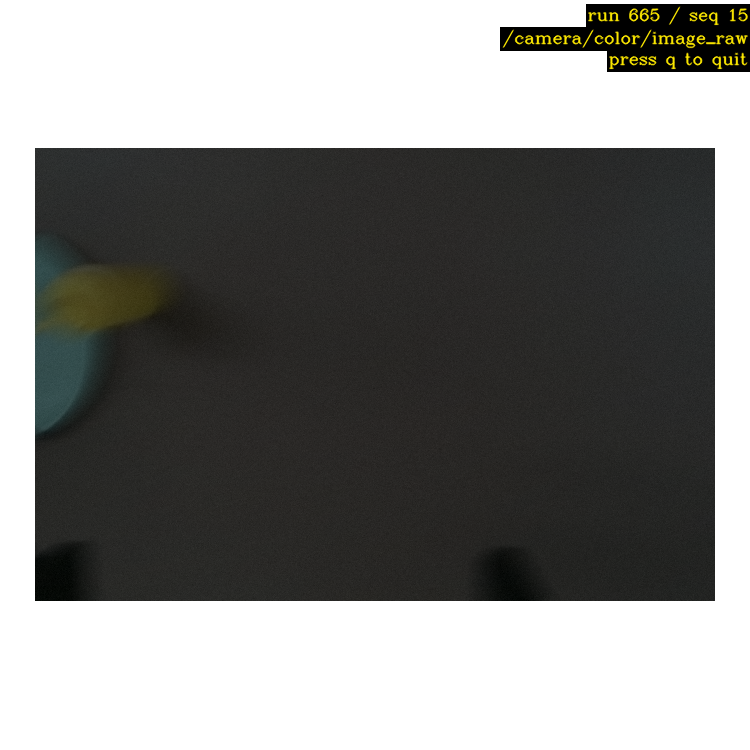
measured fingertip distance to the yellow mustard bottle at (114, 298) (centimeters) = 38.8
